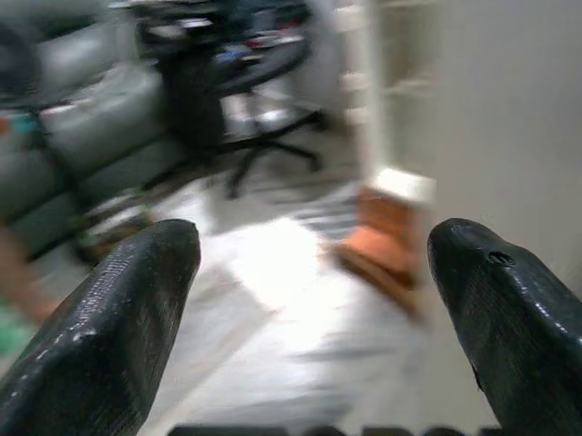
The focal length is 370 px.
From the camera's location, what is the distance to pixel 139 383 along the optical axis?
0.067 meters

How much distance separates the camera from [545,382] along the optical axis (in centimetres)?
6.0

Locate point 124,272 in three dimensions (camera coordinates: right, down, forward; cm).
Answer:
(-3.1, 1.0, 6.8)

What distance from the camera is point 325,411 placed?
824 millimetres

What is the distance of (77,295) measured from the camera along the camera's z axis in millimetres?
63

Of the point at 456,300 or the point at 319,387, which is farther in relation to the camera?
the point at 319,387

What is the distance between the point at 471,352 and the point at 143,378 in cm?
6.8

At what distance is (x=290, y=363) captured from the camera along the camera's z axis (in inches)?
35.78

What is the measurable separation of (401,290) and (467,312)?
0.916 meters

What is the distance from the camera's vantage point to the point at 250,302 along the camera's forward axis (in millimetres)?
1066

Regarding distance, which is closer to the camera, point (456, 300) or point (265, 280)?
point (456, 300)

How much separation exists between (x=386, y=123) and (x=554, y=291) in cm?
89.3

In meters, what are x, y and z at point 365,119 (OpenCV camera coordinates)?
(0.167, -0.229, 0.866)

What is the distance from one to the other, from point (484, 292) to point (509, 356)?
0.041ft

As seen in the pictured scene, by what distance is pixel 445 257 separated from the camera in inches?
3.61

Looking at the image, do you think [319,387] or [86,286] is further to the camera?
[319,387]

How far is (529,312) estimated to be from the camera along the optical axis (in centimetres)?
6.2

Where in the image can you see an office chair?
(265, 70)
